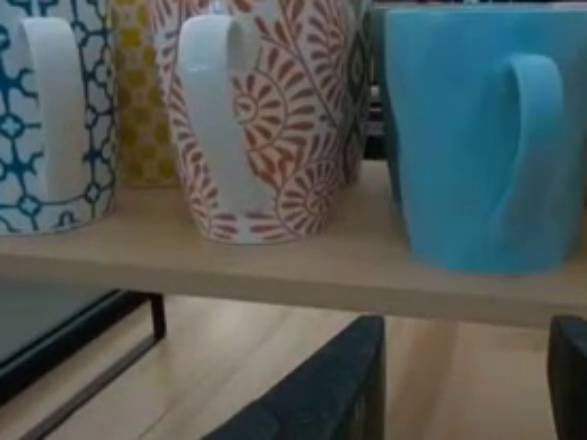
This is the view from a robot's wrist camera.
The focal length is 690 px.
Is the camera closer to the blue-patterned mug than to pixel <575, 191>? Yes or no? No
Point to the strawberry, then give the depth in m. Not in frame
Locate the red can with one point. Not in view
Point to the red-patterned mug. <274, 110>
